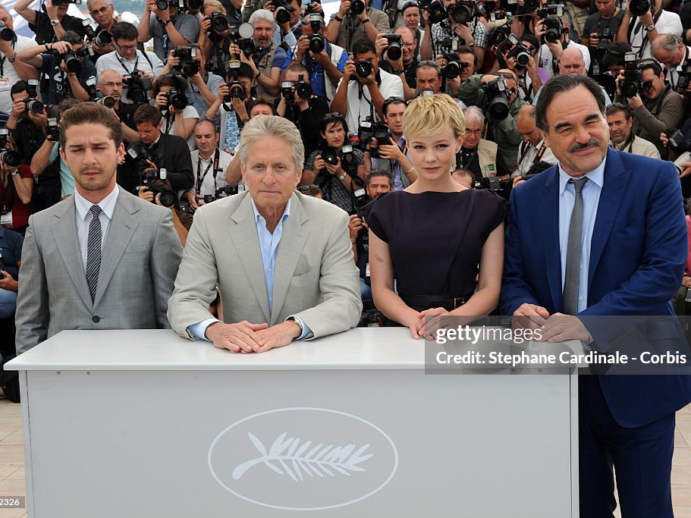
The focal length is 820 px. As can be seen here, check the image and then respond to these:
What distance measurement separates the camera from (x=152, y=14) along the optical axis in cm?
732

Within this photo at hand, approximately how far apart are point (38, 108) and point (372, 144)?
251 centimetres

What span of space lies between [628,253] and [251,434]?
1136mm

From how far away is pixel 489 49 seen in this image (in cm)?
682

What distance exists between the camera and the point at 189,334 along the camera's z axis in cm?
237

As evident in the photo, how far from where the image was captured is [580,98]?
2263mm

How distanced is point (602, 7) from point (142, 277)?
5.47m

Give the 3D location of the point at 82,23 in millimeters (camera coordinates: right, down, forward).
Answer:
(-2284, -2041, 7096)

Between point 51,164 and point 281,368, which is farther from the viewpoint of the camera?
point 51,164

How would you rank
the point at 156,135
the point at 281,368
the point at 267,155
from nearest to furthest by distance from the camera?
the point at 281,368 → the point at 267,155 → the point at 156,135

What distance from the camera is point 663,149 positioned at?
5.86 meters

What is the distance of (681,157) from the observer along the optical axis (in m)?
5.65

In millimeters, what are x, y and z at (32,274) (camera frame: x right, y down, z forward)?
(-1002, 49, 2616)

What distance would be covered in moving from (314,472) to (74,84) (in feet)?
17.0

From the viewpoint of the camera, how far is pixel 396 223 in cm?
257

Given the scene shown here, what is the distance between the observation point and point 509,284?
2.44 metres

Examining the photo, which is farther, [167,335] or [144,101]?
[144,101]

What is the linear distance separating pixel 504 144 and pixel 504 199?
12.2 feet

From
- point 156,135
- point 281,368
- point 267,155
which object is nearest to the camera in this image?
point 281,368

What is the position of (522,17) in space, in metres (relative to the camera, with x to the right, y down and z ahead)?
(1.50, -2.04, 6.91)

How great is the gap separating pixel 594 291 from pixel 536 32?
475cm

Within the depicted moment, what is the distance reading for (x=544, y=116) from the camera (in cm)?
235

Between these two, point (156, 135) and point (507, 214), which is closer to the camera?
point (507, 214)
